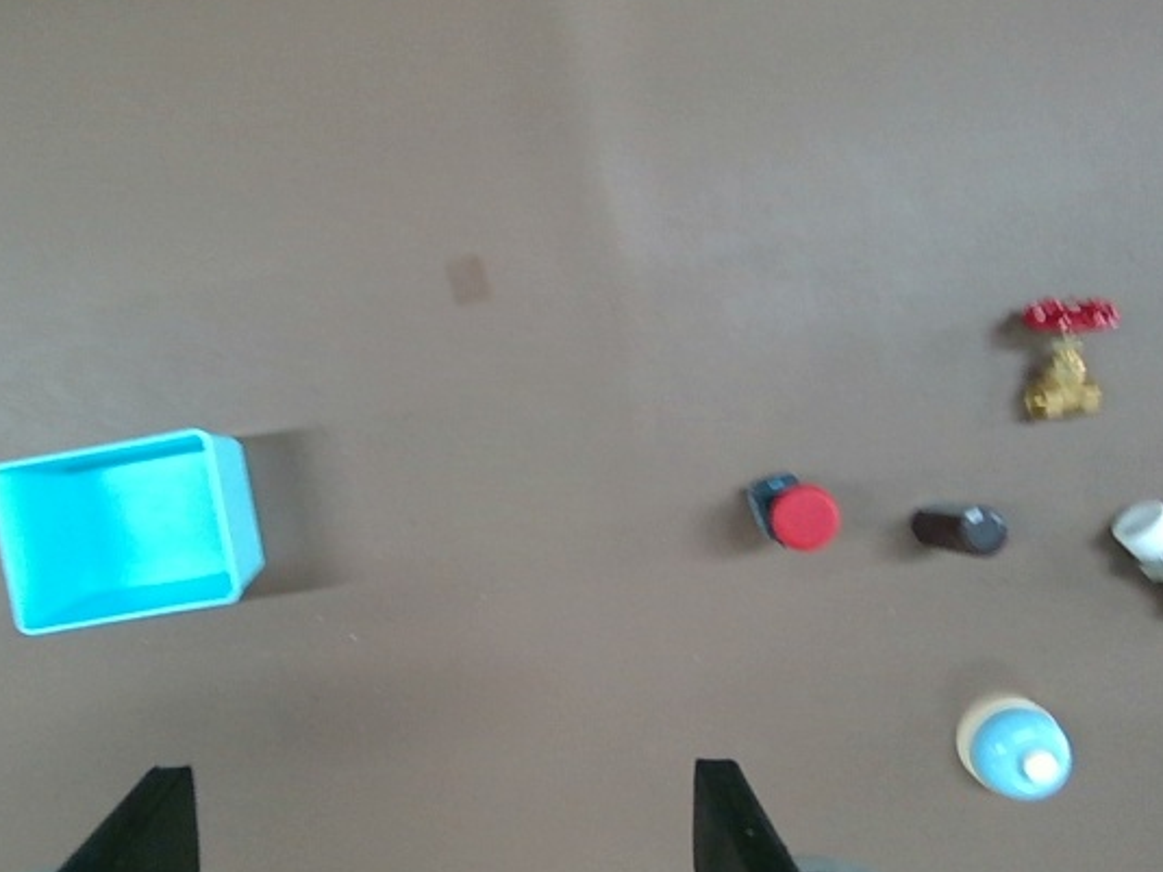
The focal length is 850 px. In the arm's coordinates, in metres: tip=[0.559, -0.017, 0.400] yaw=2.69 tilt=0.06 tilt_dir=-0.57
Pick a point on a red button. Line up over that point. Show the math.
Red button: at (807, 518)
Where the gripper would land: (525, 507)
Offset right in the image ≈ 0.166 m
Offset up in the image ≈ 0.002 m
Image right, in the arm's axes = (cos(yaw), sin(yaw)) = (cos(2.69), sin(2.69)) = (-0.900, 0.436)
Image up, in the arm's axes = (-sin(yaw), cos(yaw)) = (-0.436, -0.900)
Move = offset right * image right + offset up * image up = 0.166 * (-0.900, 0.436) + 0.002 * (-0.436, -0.900) = (-0.150, 0.071) m
Target = tip + move = (0.559, -0.017) + (-0.150, 0.071) = (0.409, 0.054) m
Distance to move = sqrt((-0.150)^2 + 0.071^2) = 0.166 m
Lined up to begin with (within 0.02 m)? 0.166 >= 0.02, so no
